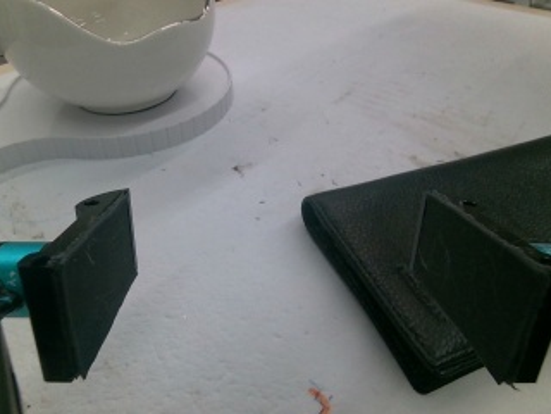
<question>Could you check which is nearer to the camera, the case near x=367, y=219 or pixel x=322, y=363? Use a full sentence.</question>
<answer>Between the case near x=367, y=219 and pixel x=322, y=363, the one that comes first in depth is pixel x=322, y=363.</answer>
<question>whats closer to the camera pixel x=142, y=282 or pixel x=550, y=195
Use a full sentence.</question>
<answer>Of pixel x=142, y=282 and pixel x=550, y=195, the one in front from the camera's view is pixel x=142, y=282.</answer>
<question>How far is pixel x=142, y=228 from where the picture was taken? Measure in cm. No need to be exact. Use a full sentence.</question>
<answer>The estimated depth of pixel x=142, y=228 from the camera is 18 centimetres.</answer>
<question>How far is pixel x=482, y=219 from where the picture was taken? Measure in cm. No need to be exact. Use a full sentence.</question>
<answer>Seen from the camera, pixel x=482, y=219 lies at a depth of 9 centimetres.</answer>
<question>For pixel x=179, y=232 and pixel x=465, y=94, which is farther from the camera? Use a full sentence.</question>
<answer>Out of pixel x=179, y=232 and pixel x=465, y=94, the one further from the camera is pixel x=465, y=94.</answer>
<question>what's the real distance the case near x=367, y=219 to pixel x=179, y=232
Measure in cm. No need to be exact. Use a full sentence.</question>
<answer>As the crow flies, the case near x=367, y=219 to pixel x=179, y=232 is 9 centimetres.</answer>
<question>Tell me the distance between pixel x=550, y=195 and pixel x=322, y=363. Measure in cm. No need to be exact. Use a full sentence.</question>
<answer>The vector from pixel x=550, y=195 to pixel x=322, y=363 has a length of 15 centimetres.</answer>
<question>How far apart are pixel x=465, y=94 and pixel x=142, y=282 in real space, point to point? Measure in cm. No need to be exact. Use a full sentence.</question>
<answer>The real-world distance between pixel x=465, y=94 and pixel x=142, y=282 is approximately 30 centimetres.</answer>
